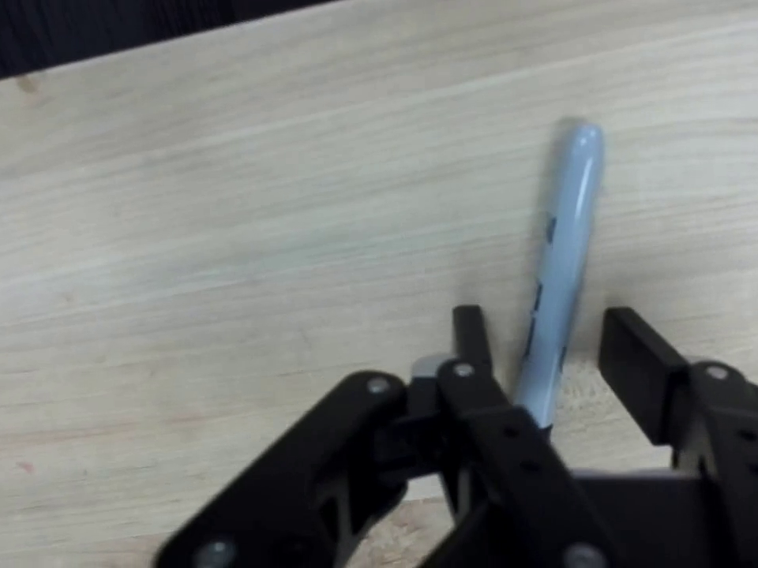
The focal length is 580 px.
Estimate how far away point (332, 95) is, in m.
0.15
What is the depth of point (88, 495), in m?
0.20
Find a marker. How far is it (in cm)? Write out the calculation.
Position in the image: (568, 226)
Endpoints: (539, 272), (581, 280)
Size in pixels = sqrt((581 - 539)**2 + (280 - 272)**2) = 43 px
Real size ~ 1.2 cm
Distance from the camera = focal length * real size / size in pixels = 580 * 1.2 / 43 = 16.2 cm
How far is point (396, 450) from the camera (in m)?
0.12
